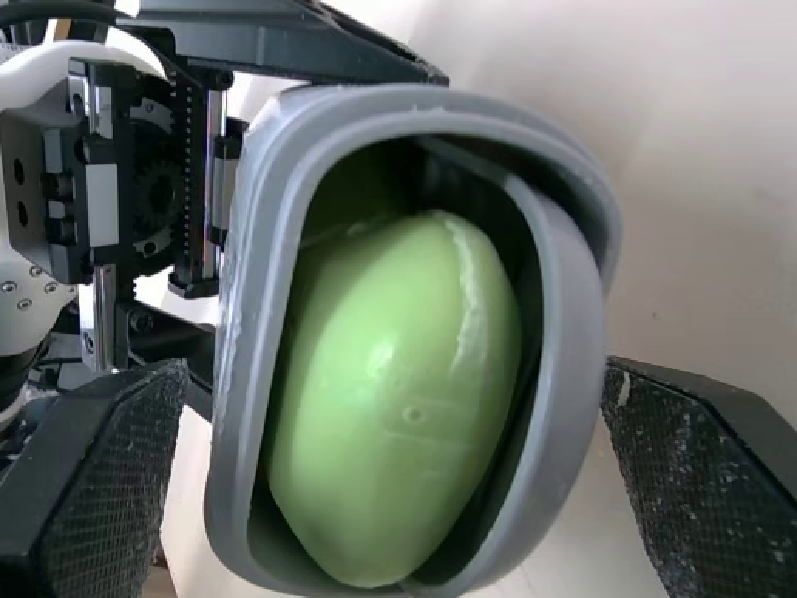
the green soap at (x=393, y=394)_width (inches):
1
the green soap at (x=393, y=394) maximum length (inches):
2
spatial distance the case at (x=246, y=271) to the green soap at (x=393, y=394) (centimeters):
2
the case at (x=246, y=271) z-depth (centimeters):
7
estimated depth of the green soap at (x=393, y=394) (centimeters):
6
